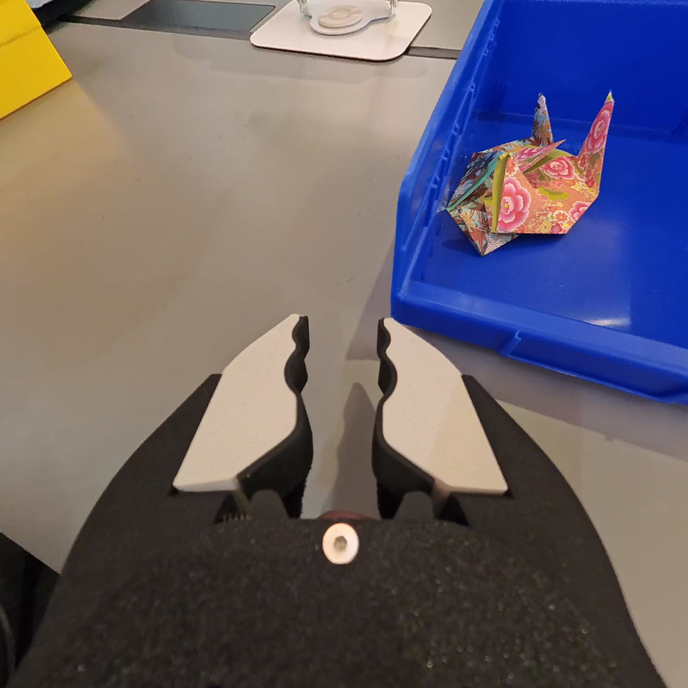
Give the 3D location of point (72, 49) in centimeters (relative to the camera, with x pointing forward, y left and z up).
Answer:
(44.8, 42.0, 45.7)

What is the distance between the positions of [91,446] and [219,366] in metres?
0.090

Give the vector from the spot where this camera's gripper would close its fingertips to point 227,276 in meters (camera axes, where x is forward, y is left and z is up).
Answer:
(0.090, 0.093, 0.043)

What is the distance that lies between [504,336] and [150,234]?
11.66 inches

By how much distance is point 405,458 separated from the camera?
6.7 centimetres

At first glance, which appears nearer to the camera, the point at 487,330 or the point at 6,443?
the point at 487,330

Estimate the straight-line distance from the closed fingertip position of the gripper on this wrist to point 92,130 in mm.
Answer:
433

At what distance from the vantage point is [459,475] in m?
0.064

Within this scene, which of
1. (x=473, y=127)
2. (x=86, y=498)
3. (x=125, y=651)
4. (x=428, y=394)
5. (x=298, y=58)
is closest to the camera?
(x=125, y=651)

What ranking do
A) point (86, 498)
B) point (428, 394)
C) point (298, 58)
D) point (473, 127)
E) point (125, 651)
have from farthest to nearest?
point (298, 58) → point (473, 127) → point (86, 498) → point (428, 394) → point (125, 651)

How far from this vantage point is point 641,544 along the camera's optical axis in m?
0.140

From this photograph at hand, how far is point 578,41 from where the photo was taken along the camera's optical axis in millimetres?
238

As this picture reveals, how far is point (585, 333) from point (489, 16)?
21.3 centimetres

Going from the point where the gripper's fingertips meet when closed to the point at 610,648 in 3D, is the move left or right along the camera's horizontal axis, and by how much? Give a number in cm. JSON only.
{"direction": "right", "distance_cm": 3.9}

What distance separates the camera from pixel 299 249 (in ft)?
0.788

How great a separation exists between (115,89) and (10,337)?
1.222 feet

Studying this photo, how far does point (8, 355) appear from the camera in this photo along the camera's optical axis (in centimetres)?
21.5

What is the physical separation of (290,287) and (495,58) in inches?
11.15

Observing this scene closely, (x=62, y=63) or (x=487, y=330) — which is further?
(x=62, y=63)

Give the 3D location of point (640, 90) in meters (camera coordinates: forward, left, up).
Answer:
(0.247, -0.254, 0.217)

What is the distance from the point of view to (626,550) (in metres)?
0.140

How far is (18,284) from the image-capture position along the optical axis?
9.67 inches

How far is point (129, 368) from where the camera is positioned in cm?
20.4

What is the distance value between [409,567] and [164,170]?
0.387 meters

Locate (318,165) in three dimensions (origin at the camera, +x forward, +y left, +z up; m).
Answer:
(0.285, 0.025, 0.176)

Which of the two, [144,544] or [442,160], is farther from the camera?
[442,160]

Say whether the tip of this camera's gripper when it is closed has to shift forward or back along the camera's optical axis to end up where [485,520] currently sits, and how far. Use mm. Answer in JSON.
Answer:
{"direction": "back", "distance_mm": 86}
